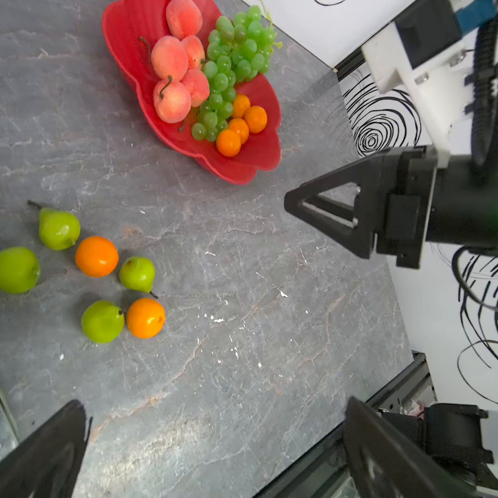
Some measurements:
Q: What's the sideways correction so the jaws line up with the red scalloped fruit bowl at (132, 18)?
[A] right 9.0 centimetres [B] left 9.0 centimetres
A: [B] left 9.0 centimetres
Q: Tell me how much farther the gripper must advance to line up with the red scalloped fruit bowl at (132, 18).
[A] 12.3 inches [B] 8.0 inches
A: [A] 12.3 inches
